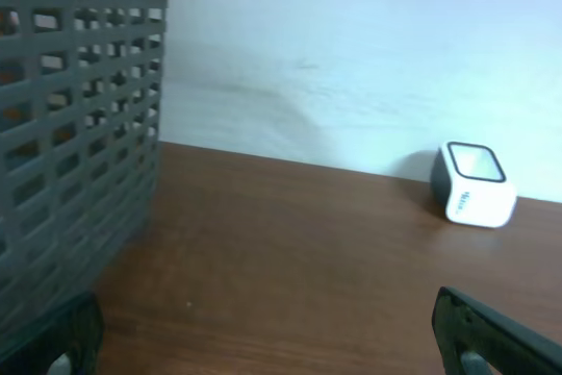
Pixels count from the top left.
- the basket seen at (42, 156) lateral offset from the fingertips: left: 13.9 centimeters
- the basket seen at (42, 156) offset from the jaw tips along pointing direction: 12.0 centimeters
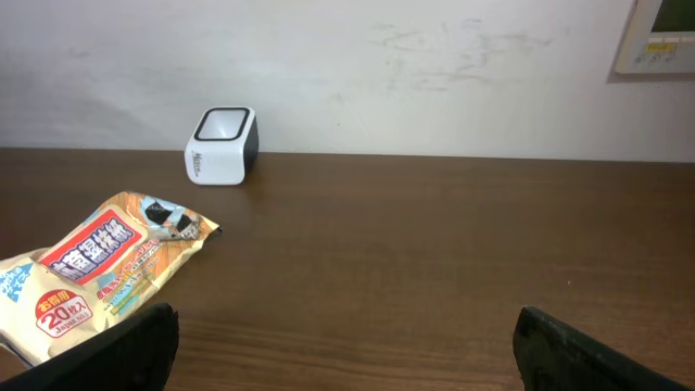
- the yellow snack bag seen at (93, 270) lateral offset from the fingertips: left: 22.6 centimeters
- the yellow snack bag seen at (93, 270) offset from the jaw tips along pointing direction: 18.3 centimeters
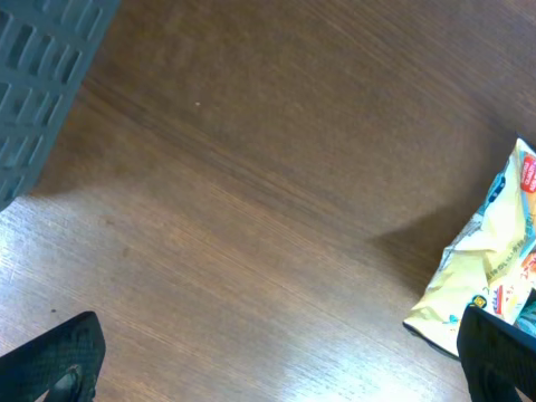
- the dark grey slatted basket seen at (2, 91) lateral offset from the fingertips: left: 16.4 centimeters
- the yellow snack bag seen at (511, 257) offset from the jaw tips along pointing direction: 19.2 centimeters
